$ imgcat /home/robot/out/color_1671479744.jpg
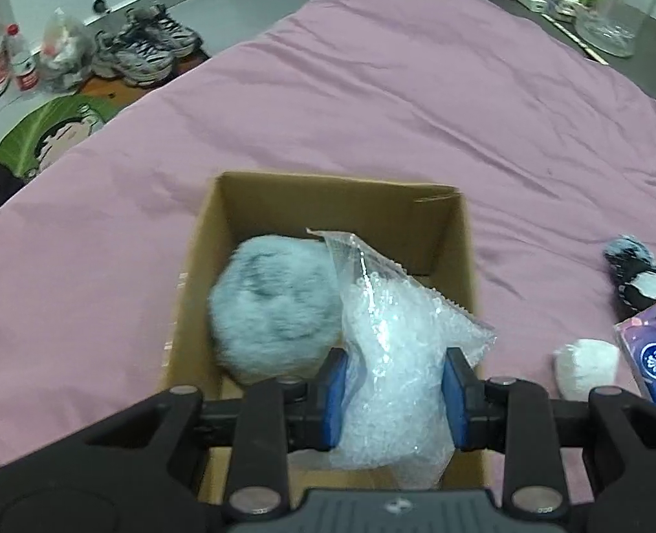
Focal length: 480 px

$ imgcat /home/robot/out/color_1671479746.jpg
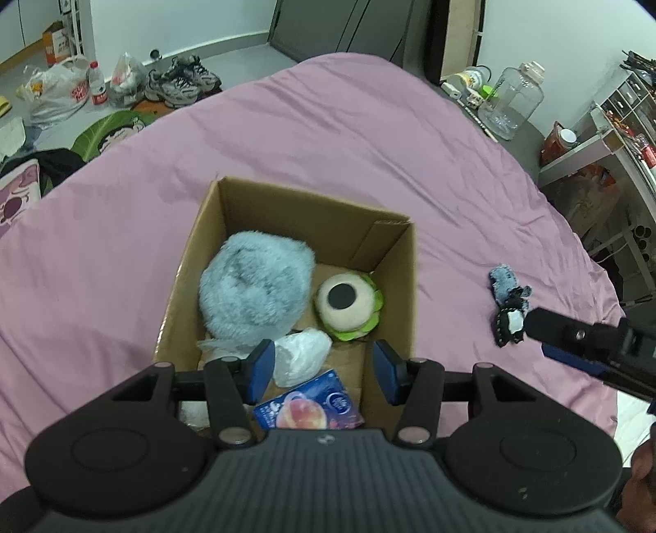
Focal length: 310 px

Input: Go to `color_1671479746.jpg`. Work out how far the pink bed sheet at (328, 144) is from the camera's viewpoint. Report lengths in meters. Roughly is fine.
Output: That's 0.37 meters.
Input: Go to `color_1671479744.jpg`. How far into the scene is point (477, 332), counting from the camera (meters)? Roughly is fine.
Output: Depth: 0.14 meters.
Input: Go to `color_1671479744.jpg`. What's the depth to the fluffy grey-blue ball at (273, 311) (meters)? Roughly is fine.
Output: 0.26 meters.
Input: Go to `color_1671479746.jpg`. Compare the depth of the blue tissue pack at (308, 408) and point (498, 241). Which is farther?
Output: Farther: point (498, 241)
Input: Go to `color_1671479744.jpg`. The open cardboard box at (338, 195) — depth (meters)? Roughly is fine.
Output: 0.29 meters from the camera.
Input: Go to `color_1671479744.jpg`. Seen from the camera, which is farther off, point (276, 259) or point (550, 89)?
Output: My answer is point (550, 89).
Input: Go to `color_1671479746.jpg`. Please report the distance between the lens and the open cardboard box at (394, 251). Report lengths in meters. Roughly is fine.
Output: Around 0.25 meters.
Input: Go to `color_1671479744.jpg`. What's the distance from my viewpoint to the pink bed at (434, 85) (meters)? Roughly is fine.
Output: 0.48 meters, roughly.
